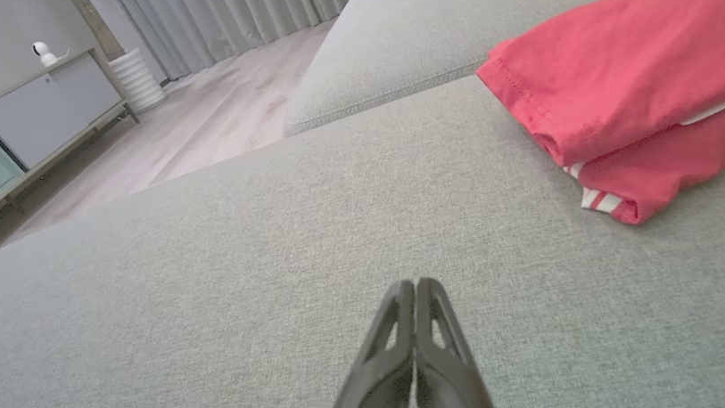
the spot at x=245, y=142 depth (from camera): 185.9 cm
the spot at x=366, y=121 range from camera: 42.2 cm
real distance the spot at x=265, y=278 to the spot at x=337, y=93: 44.6 cm
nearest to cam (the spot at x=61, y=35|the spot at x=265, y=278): the spot at x=265, y=278
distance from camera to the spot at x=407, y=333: 8.1 cm
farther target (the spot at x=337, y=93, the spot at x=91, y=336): the spot at x=337, y=93
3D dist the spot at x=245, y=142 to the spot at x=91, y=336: 162.5 cm
